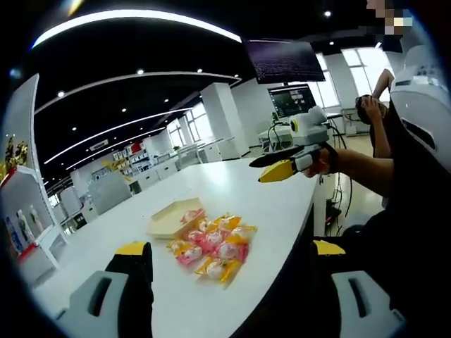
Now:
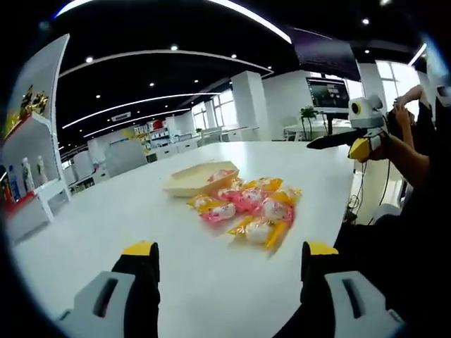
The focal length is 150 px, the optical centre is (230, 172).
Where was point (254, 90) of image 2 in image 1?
[224, 100]
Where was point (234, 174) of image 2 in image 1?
[201, 215]
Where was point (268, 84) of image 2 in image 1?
[237, 92]
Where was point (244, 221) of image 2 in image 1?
[206, 262]
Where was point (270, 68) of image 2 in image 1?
[237, 76]
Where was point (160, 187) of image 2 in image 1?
[144, 229]
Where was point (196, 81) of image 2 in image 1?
[166, 100]
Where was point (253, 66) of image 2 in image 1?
[220, 77]
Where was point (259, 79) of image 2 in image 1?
[228, 88]
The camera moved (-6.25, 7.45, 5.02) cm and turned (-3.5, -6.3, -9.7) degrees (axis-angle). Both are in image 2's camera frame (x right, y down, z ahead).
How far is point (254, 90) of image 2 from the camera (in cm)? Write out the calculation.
In image 1: (224, 100)
Lens distortion: too large to triangulate
Estimated depth ≈ 386.7 cm
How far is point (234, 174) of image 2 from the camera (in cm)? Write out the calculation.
In image 1: (201, 215)
Lens distortion: small
Corrected for the turn = (201, 215) rotated by (3.5, 6.3, 9.7) degrees = (212, 201)
Shift in y = 201 - 174 = 27 px
Pixels from centre = 201 - 172 = 29 px
Depth = (focal length × move down - pixels from centre × move ahead) / shift = (150 × 7.45 - 29 × 5.02) / 27 = (1117.5 - 145.58) / 27 = 971.92 / 27 = 36.0 cm
